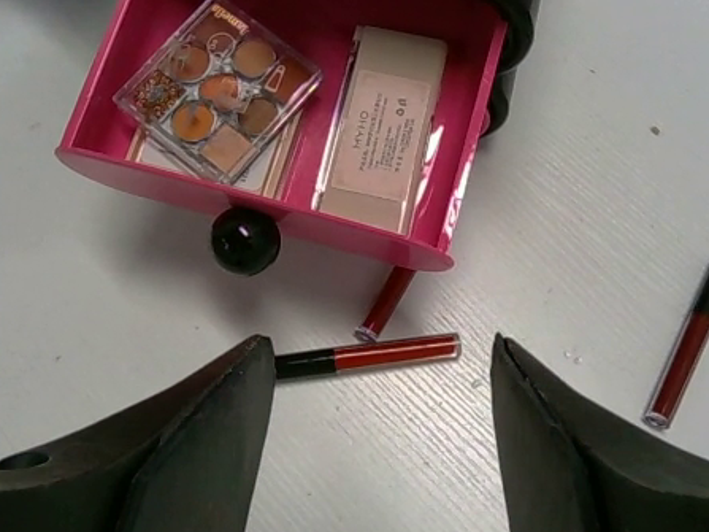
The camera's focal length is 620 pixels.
what is distance of the black knob located at [245, 242] to the camera
(in centimetres)
From the lens, the black knob located at [245, 242] is about 26.4 centimeters away.
The beige box located at [379, 126] is how far from the camera, in centimetres?
In camera coordinates, the beige box located at [379, 126] has a depth of 29.1 centimeters.
Between the surface at [540, 53] and the open pink drawer located at [297, 219], how far is it, in centimetres?
distance from the open pink drawer located at [297, 219] to the surface at [540, 53] is roughly 22.4 centimeters
Can you see whether the black-and-red lipstick located at [368, 356] or the open pink drawer located at [297, 219] is farther from the camera?
Of the pair the black-and-red lipstick located at [368, 356] and the open pink drawer located at [297, 219], the one farther out is the black-and-red lipstick.
What distance is the surface at [122, 366] from the camera at, in centimetres?
From where the picture was taken, the surface at [122, 366] is about 33.1 centimeters away.
How much is the distance from the black-and-red lipstick located at [368, 356] to the surface at [122, 366], in centimetres?
Measured point to point, the black-and-red lipstick located at [368, 356] and the surface at [122, 366] are 12.8 centimeters apart.
